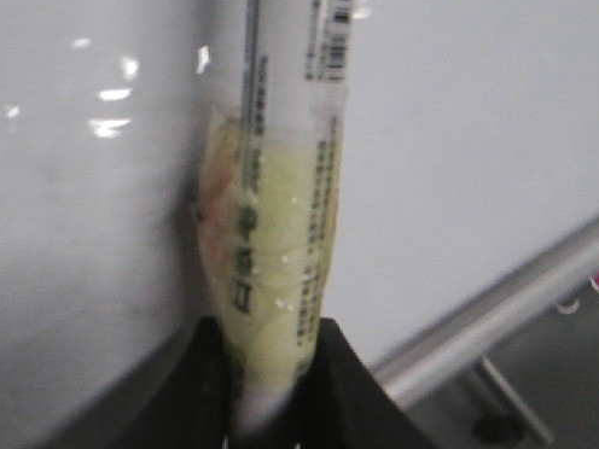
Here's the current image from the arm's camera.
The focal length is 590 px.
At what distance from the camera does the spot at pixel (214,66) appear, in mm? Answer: roughly 124 millimetres
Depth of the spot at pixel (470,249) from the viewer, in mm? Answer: roughly 182 millimetres
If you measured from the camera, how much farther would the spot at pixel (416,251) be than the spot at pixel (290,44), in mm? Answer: roughly 83 millimetres
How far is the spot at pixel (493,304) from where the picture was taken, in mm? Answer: roughly 186 millimetres
